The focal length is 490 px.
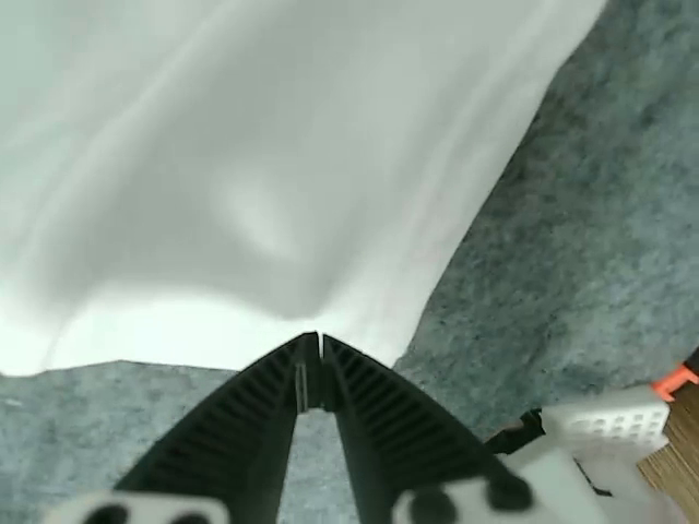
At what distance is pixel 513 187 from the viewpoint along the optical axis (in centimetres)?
13.6

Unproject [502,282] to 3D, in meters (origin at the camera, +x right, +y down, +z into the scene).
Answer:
(0.050, 0.006, 0.159)

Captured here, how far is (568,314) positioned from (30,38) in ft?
0.571

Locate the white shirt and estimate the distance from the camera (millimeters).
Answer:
(274, 164), 115 millimeters

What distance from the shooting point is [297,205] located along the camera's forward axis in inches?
4.87

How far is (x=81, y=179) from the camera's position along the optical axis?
0.347ft

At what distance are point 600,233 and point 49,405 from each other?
17.4 centimetres

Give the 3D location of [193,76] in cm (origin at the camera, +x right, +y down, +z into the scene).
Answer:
(-3.1, -3.8, 9.9)

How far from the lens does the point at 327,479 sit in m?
0.200

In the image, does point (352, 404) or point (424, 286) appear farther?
point (424, 286)

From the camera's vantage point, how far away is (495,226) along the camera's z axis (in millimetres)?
143

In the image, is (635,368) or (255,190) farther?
(635,368)

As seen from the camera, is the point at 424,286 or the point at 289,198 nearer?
the point at 289,198

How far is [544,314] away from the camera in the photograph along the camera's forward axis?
175 mm

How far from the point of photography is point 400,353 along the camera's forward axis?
6.55 inches

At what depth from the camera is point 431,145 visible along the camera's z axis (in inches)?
4.79

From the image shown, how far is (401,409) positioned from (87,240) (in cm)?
8.0

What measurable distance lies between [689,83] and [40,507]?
241mm
